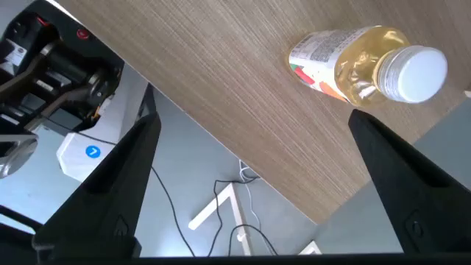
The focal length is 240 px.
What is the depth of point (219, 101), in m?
0.332
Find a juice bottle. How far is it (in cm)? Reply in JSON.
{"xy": [353, 62], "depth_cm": 19.6}
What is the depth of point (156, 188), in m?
1.249
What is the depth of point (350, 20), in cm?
32.4
